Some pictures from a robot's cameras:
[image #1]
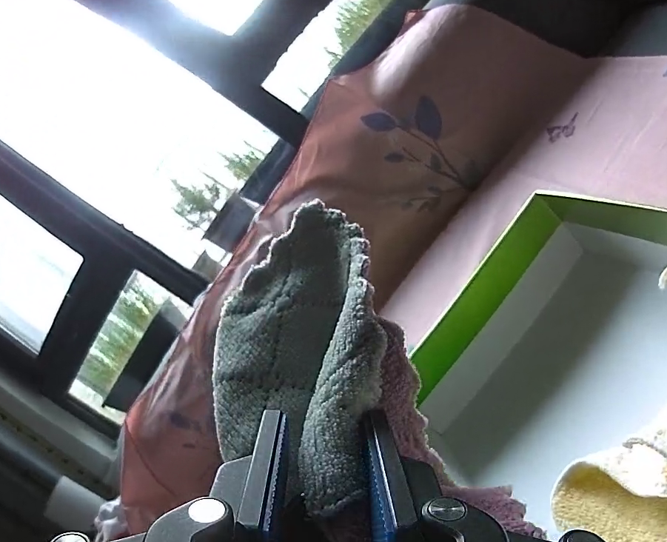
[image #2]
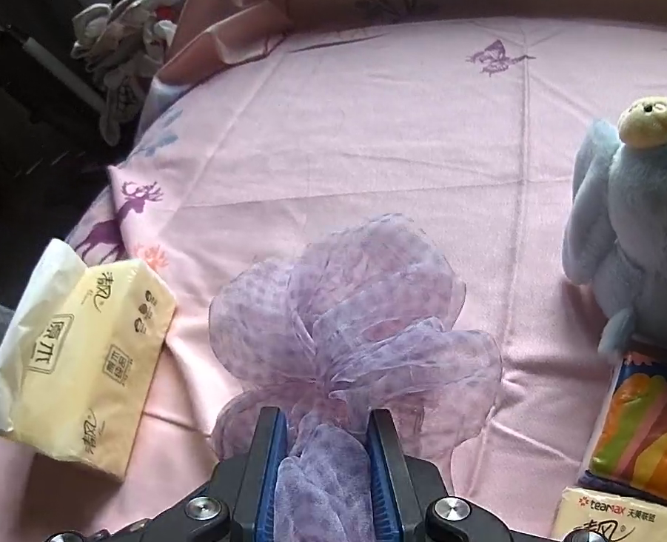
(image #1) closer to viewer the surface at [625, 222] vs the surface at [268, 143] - The surface at [625, 222]
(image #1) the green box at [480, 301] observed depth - 31.8 cm
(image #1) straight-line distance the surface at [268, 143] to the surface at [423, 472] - 131.9 cm
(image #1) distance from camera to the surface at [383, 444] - 9.5 cm
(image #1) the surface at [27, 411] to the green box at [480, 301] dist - 152.4 cm
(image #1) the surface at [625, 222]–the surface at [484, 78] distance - 39.5 cm
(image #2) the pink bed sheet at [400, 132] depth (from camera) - 30.0 cm
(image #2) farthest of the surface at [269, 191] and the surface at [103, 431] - The surface at [269, 191]
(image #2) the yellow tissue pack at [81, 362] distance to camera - 19.8 cm
